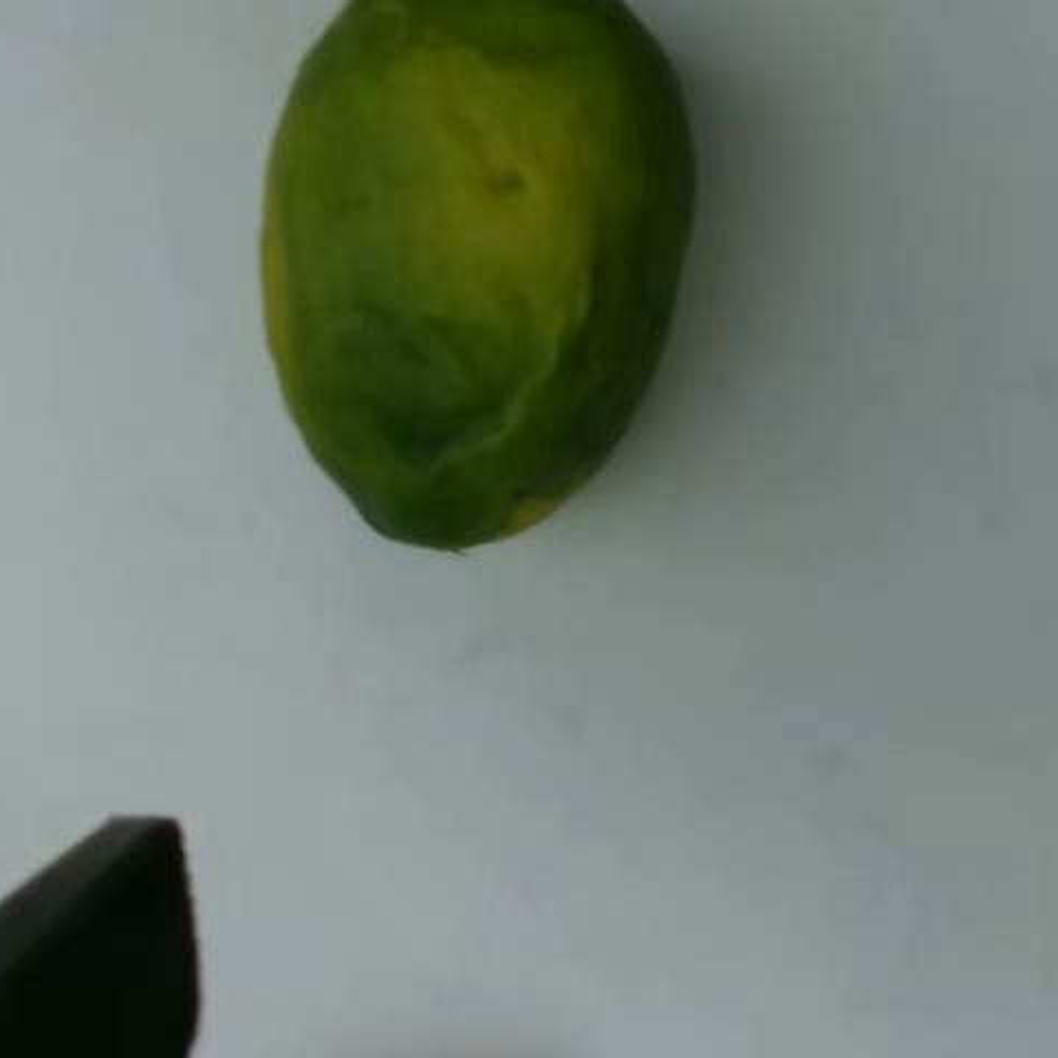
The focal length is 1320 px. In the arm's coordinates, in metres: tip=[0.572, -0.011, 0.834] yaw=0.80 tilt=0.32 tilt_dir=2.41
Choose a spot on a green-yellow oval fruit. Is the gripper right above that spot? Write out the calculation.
Green-yellow oval fruit: pixel (481, 203)
Where the gripper would land: (637, 667)
Offset right in the picture ~ -0.020 m
Offset up in the picture ~ 0.070 m
Picture right, in the arm's axes = (cos(yaw), sin(yaw)) = (cos(0.80), sin(0.80)) = (0.697, 0.717)
Picture up, in the arm's axes = (-sin(yaw), cos(yaw)) = (-0.717, 0.697)
Move = offset right * picture right + offset up * picture up = -0.020 * (0.697, 0.717) + 0.070 * (-0.717, 0.697) = (-0.064, 0.034) m
New position = tip + move = (0.572, -0.011) + (-0.064, 0.034) = (0.508, 0.023) m
Distance to move = sqrt((-0.064)**2 + 0.034**2) = 0.072 m
Lined up (within 0.02 m)? 0.072 >= 0.02, so no
